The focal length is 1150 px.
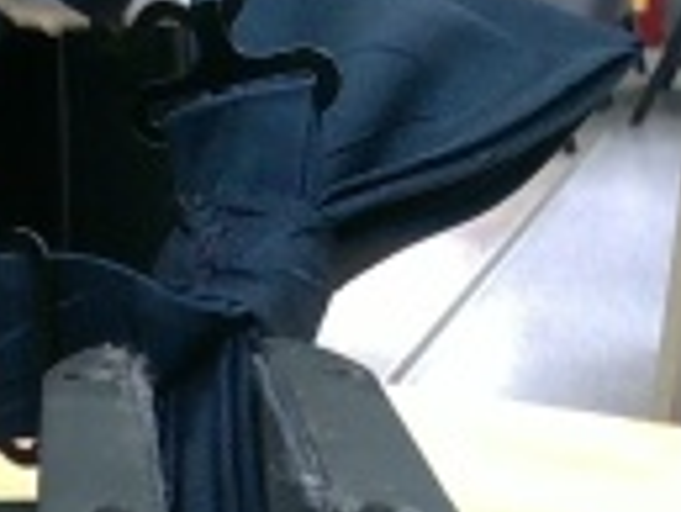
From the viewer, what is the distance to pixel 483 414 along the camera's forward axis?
481mm

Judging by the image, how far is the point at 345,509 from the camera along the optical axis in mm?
72

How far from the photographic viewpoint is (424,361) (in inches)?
80.56

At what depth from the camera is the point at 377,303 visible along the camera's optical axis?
2.35m

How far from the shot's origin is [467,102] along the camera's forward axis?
0.383 ft

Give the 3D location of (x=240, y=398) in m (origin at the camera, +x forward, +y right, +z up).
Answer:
(0.096, -0.009, -0.012)

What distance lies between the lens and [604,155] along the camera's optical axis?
3208 mm

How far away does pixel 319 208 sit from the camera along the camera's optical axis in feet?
0.35

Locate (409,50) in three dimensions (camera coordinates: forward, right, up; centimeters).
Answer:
(11.8, 0.6, 2.0)

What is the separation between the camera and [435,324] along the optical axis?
86.83 inches

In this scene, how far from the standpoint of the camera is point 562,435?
1.528 feet
